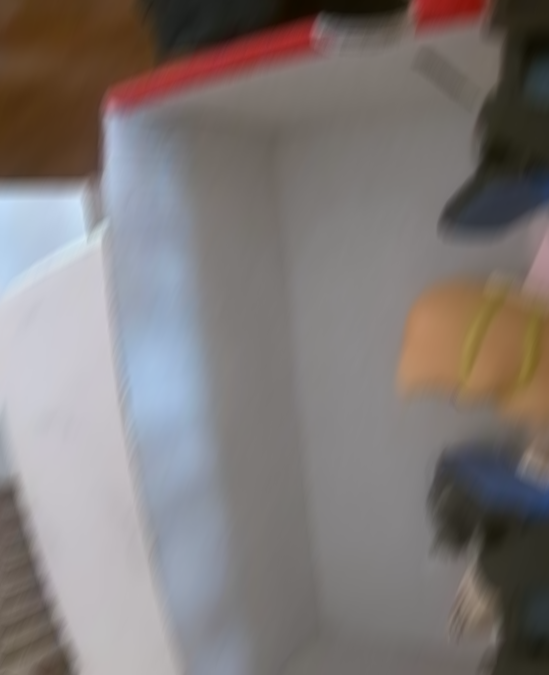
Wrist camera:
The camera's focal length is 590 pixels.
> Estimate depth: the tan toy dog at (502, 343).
Approximately 0.192 meters.
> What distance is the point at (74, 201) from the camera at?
Approximately 1.371 meters.
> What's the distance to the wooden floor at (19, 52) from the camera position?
Approximately 1.658 meters.
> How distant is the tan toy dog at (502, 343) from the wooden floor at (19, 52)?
Approximately 1.982 meters.
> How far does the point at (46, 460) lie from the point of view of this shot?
Approximately 0.455 meters.
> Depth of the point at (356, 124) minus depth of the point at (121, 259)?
Approximately 0.051 meters.
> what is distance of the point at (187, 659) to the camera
Approximately 0.227 meters.
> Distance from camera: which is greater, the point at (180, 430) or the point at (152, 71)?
The point at (152, 71).
